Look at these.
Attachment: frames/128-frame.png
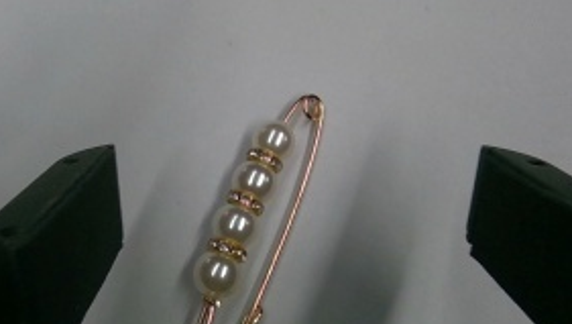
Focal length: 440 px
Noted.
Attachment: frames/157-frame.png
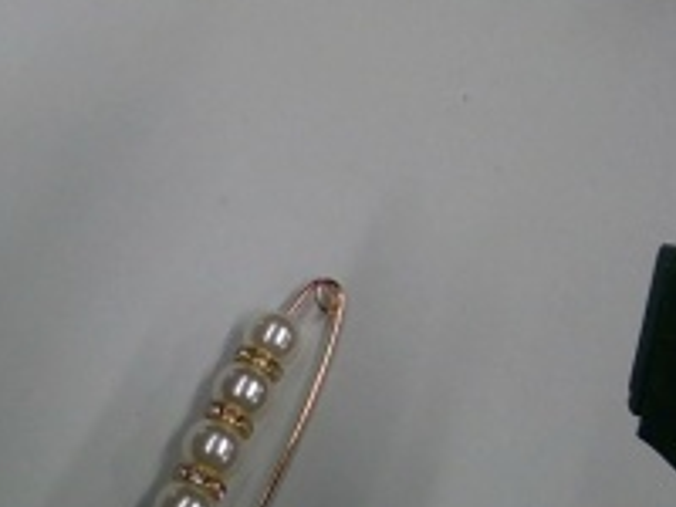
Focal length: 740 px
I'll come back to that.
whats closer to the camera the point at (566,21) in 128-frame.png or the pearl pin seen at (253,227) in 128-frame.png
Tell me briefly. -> The pearl pin seen at (253,227) in 128-frame.png is in front.
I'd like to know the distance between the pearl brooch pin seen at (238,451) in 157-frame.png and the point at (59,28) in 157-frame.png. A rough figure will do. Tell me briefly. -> I get 115 mm.
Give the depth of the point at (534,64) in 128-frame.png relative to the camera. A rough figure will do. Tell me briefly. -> Around 158 mm.
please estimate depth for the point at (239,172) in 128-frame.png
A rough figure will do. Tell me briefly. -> Depth: 119 mm.
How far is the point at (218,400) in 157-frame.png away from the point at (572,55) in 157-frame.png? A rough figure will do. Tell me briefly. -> The distance is about 144 mm.
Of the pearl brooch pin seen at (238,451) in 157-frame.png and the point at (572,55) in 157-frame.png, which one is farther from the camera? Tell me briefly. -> The farther one is the point at (572,55) in 157-frame.png.
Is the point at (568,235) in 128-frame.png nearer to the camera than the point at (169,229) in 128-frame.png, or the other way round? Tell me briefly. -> The closer one is the point at (568,235) in 128-frame.png.
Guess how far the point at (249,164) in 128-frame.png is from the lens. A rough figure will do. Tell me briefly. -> It's roughly 120 mm from the lens.
